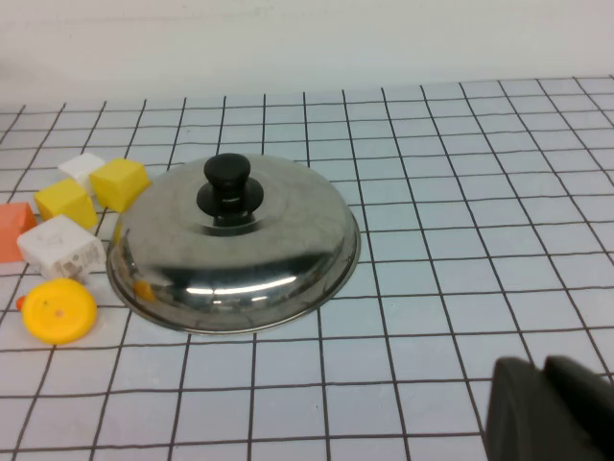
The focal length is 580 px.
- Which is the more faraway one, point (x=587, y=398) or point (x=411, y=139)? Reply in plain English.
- Of point (x=587, y=398) and point (x=411, y=139), the one sitting further away is point (x=411, y=139).
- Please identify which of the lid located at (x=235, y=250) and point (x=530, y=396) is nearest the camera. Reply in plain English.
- Of the lid located at (x=235, y=250) and point (x=530, y=396), the lower depth value goes to point (x=530, y=396).
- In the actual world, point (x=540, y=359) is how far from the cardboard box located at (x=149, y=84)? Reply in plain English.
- I'd need a view that shows the cardboard box, and this one doesn't.
